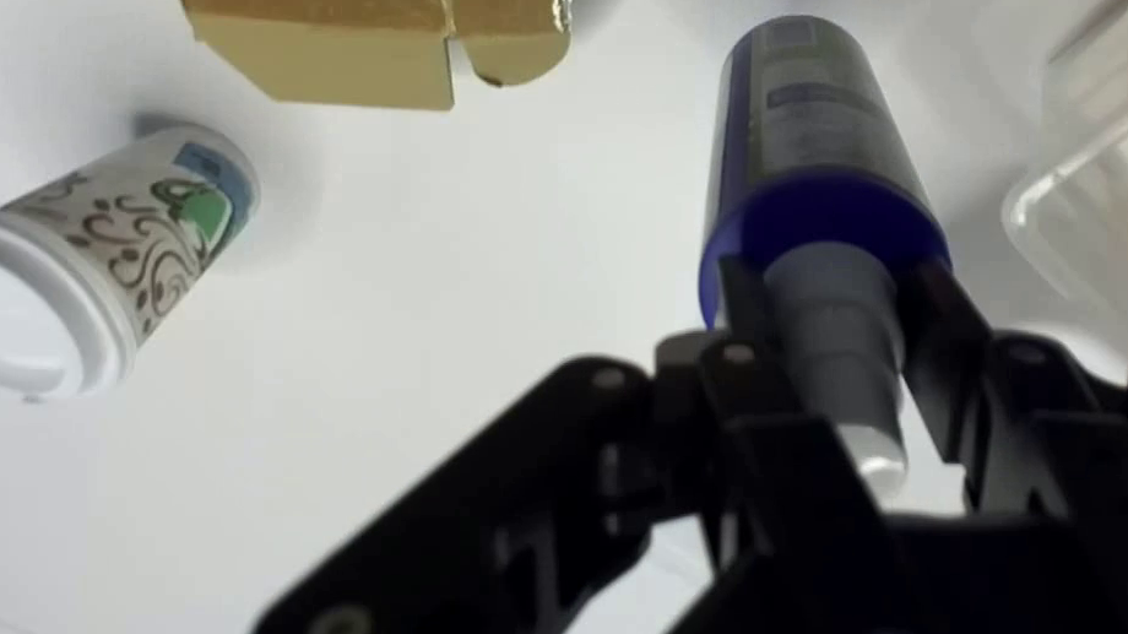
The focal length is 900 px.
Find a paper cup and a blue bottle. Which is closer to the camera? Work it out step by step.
Paper cup: pixel (48, 277), depth ≈ 32.4 cm
Blue bottle: pixel (817, 210), depth ≈ 17.3 cm
Comparison: 17.3 < 32.4
Closer to the camera: blue bottle
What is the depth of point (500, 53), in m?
0.329
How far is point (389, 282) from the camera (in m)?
0.469
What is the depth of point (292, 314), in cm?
49.2
